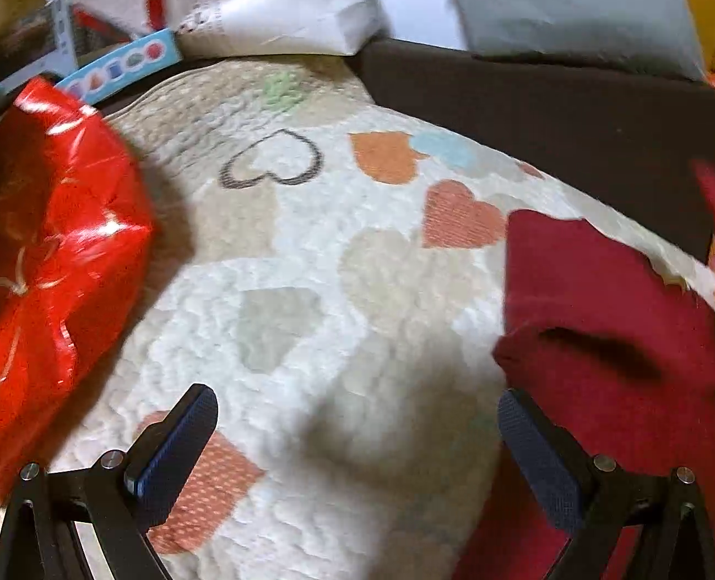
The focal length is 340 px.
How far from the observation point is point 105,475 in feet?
0.180

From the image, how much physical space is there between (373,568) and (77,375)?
222 mm

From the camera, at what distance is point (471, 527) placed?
164 mm

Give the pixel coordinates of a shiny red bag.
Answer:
(26, 280)

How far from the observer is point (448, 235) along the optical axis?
0.994 ft

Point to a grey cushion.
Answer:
(571, 0)

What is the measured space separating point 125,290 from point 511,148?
50.7cm

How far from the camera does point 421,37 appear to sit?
1.544ft

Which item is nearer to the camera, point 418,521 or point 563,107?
point 418,521

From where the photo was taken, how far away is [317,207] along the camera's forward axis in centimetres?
30.9

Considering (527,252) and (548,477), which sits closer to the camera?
(548,477)

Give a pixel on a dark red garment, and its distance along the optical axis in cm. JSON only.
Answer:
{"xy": [599, 335], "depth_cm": 23.9}

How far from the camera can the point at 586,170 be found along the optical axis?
392 millimetres

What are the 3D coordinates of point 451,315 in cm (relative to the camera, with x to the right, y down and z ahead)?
(7.3, 1.9, 25.7)

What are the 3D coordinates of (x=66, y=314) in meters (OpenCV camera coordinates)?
(-0.196, 0.014, 0.165)

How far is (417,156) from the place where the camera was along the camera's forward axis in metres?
0.369

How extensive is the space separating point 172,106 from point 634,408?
585 mm

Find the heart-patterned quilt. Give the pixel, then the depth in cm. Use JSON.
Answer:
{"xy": [307, 280], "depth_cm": 26.3}

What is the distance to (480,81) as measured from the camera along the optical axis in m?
0.404

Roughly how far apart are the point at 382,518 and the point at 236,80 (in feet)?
1.714
